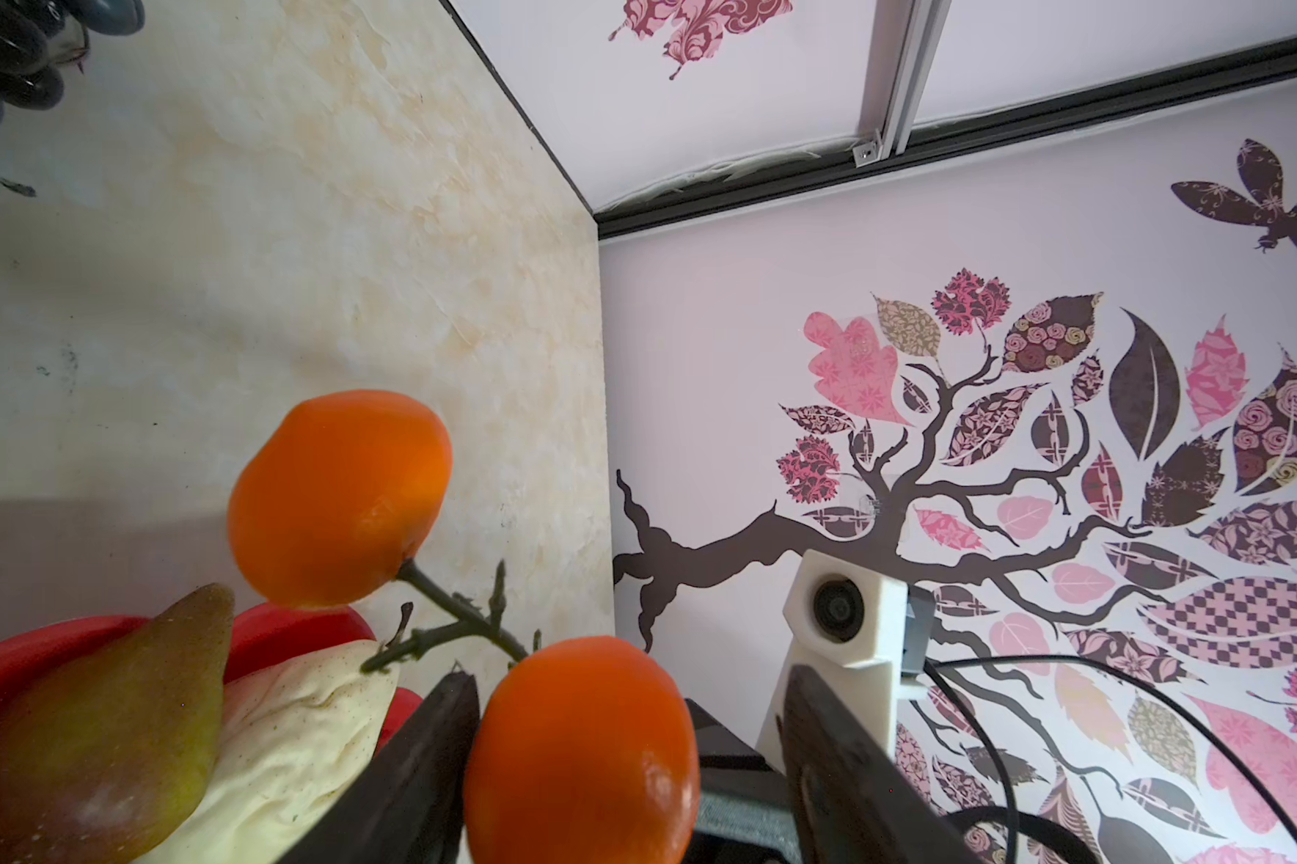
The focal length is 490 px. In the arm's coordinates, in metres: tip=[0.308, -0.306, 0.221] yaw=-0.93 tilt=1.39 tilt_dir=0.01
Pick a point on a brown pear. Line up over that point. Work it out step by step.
Brown pear: pixel (83, 777)
Spot straight below the gripper: (136, 694)
Gap right in the picture ≈ -0.006 m
Gap up in the picture ≈ -0.017 m
Picture right, in the arm's axes = (cos(yaw), sin(yaw)) = (cos(-0.93), sin(-0.93)) = (0.598, -0.802)
Picture up, in the arm's axes = (-sin(yaw), cos(yaw)) = (0.802, 0.598)
Move = gap right × picture right + gap up × picture up = -0.006 × (0.598, -0.802) + (-0.017) × (0.802, 0.598) = (-0.017, -0.005) m
Goal = tip + move = (0.308, -0.306) + (-0.017, -0.005) = (0.291, -0.311) m
Length of the move = √((-0.017)² + (-0.005)²) = 0.018 m
Lined up before the move (within 0.02 m)? 0.018 < 0.02, so yes
